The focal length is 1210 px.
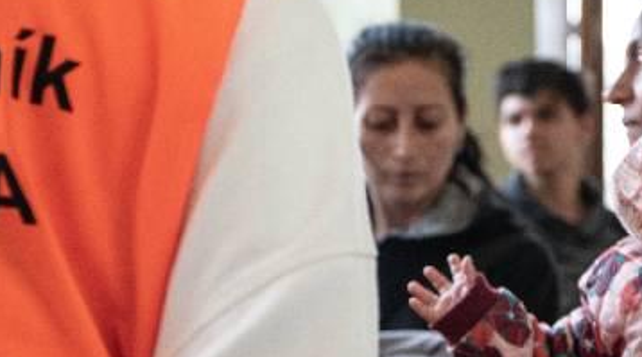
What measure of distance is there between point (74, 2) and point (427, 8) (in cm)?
368

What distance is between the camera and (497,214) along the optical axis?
84.4 inches

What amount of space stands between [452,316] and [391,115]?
2.80 ft

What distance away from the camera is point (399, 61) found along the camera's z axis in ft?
7.38

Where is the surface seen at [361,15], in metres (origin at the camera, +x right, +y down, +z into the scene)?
(0.15, -0.59, 4.42)

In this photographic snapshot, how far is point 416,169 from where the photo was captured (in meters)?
2.19

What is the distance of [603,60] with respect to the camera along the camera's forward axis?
18.0 ft

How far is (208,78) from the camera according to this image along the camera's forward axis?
0.82m

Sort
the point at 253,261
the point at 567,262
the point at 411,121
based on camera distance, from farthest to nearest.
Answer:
1. the point at 567,262
2. the point at 411,121
3. the point at 253,261

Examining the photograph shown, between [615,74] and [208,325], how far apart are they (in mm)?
1080

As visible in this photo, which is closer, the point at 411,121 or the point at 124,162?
the point at 124,162

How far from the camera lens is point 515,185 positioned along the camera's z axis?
12.9ft

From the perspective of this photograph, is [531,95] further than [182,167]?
Yes

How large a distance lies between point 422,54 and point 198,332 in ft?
5.10

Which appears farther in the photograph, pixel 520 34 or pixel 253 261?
pixel 520 34

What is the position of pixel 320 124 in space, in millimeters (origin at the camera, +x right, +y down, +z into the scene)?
(0, -37, 826)

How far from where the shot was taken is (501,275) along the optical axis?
2.01 m

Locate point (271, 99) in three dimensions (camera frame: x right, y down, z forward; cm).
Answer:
(-3, -5, 82)

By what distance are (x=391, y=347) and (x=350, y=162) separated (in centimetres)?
103

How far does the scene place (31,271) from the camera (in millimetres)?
800

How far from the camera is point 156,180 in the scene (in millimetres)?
803

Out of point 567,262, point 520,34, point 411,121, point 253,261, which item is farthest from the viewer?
point 520,34

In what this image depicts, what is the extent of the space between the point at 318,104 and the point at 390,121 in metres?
1.41
